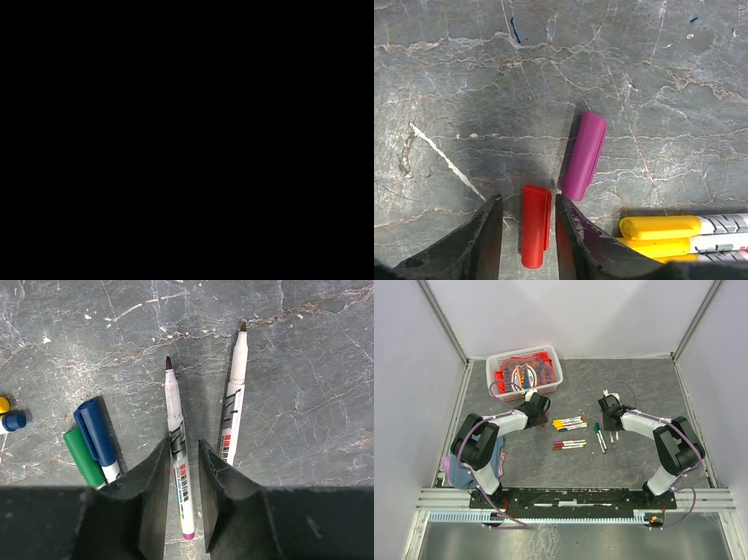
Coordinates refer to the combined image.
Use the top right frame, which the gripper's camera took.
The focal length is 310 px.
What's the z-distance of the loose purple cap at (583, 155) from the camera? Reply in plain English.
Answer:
Its depth is about 144 millimetres.
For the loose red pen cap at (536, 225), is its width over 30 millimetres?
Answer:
Nope.
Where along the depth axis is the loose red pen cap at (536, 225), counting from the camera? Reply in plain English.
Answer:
I'd estimate 147 millimetres.
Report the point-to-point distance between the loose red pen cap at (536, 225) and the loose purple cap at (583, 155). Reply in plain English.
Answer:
Looks like 40 millimetres.
